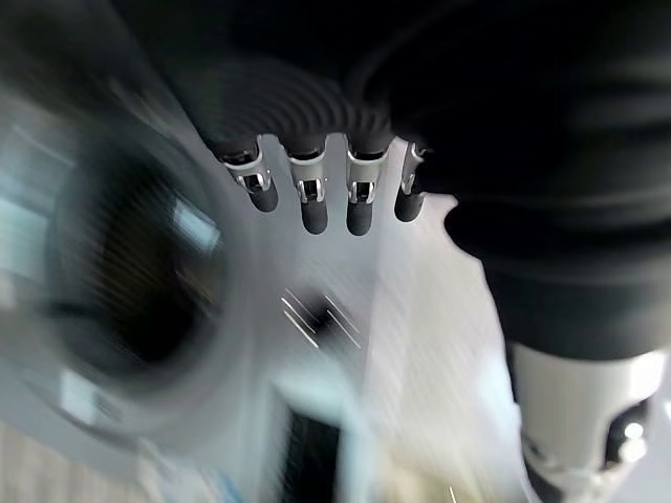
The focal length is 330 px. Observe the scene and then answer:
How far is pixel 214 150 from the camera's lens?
11.6 cm

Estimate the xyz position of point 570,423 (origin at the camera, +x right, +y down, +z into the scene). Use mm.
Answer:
(56, 37, 81)

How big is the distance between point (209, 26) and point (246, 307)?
1.121 feet

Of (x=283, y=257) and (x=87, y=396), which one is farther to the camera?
(x=87, y=396)

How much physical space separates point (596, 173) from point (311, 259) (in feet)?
1.017

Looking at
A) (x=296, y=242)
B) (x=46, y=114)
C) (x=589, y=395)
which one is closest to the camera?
(x=589, y=395)

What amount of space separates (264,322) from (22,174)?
390 millimetres

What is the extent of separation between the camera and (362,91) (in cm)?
6.3

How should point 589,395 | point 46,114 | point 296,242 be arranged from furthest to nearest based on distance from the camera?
point 46,114 > point 296,242 > point 589,395

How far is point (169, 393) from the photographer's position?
0.423 meters

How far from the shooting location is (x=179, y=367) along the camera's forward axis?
1.366 feet

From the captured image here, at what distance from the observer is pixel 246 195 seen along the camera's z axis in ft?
1.182

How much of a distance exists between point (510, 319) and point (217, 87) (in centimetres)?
8.5

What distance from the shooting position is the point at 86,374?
0.449 m

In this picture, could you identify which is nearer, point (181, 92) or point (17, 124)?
point (181, 92)

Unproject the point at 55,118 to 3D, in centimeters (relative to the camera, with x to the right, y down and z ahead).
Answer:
(-36.0, -19.1, 41.0)

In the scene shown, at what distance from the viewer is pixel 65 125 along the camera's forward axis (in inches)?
16.21

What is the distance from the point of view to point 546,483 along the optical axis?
97 mm

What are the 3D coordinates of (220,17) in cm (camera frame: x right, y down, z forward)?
(-2.2, -4.6, 5.9)

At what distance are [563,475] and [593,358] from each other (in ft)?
0.150

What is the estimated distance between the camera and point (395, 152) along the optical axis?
12.86 inches

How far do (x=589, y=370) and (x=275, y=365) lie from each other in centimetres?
34.8

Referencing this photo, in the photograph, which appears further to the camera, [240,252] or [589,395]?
[240,252]
